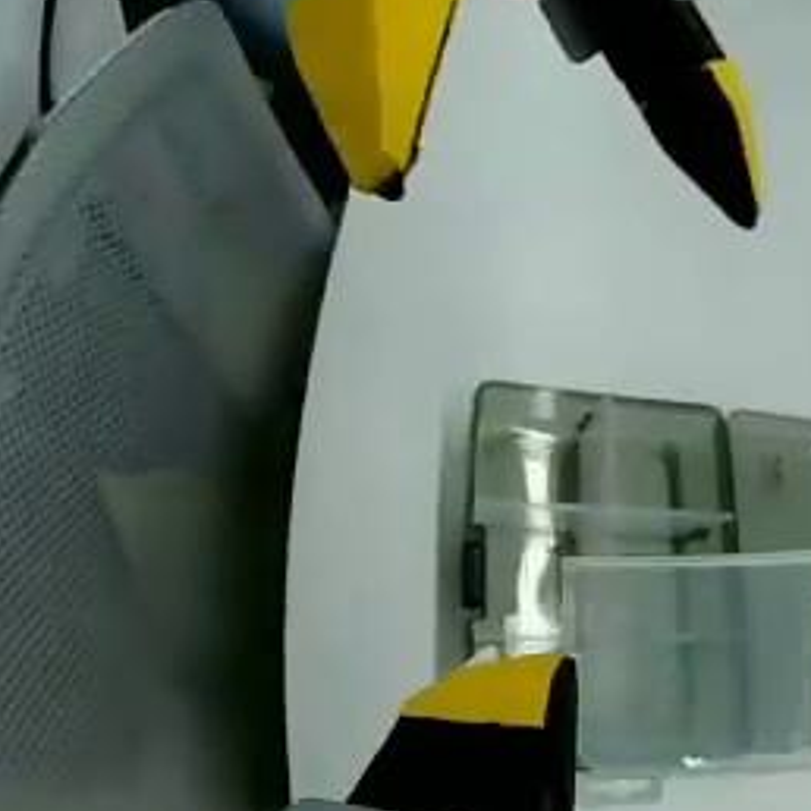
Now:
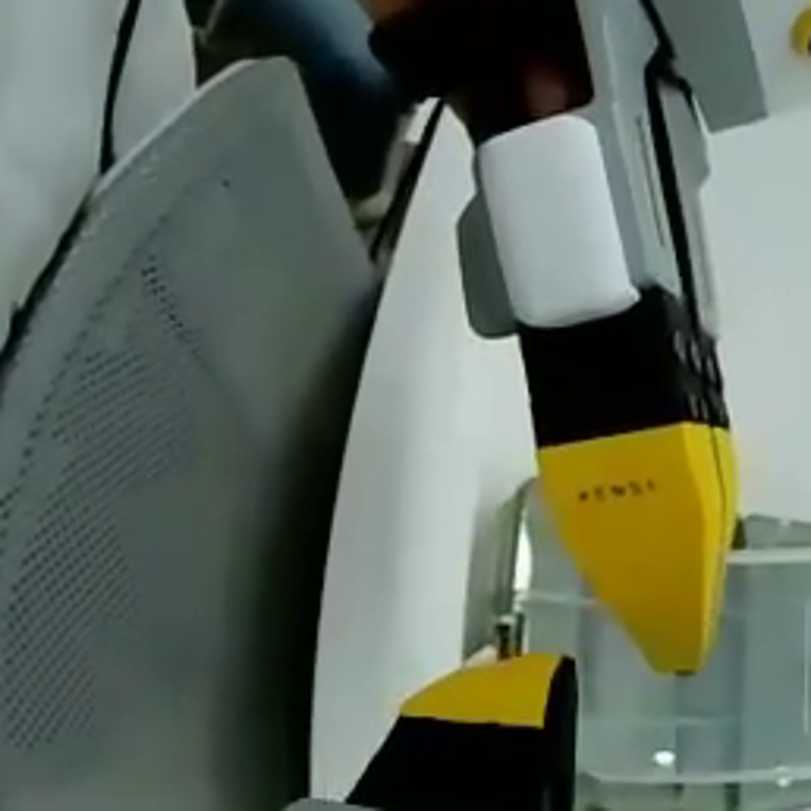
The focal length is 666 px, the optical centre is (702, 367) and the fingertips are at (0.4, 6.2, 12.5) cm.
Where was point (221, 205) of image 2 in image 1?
[161, 152]
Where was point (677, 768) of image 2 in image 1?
[681, 702]
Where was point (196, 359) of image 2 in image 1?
[144, 300]
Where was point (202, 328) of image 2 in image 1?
[148, 273]
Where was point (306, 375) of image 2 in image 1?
[261, 325]
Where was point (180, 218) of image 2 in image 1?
[121, 154]
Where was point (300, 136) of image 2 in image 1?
[233, 76]
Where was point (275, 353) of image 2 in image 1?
[225, 300]
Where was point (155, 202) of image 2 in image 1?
[95, 129]
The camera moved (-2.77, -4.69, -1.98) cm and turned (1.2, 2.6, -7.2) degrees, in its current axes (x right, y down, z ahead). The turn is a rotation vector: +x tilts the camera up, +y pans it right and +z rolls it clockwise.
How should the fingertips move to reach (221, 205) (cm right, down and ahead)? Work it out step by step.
Same point in image 1: (161, 152)
Lens distortion: too large to triangulate
Estimated depth: about 19.3 cm
Right of the camera: about -17.7 cm
Down from the camera: about -6.0 cm
Offset = (right, down, depth) - fingertips = (-17.7, -6.0, 19.3) - (0.4, 6.2, 12.5) = (-18.1, -12.2, 6.8) cm
Would the fingertips close on that exact spot? no
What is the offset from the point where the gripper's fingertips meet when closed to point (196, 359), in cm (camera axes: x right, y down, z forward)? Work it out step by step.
Same point in image 1: (144, 300)
Lens distortion: too large to triangulate
Estimated depth: about 20.3 cm
Right of the camera: about -19.5 cm
Down from the camera: about -0.3 cm
Offset = (right, down, depth) - fingertips = (-19.5, -0.3, 20.3) - (0.4, 6.2, 12.5) = (-19.9, -6.5, 7.8) cm
Would the fingertips close on that exact spot? no
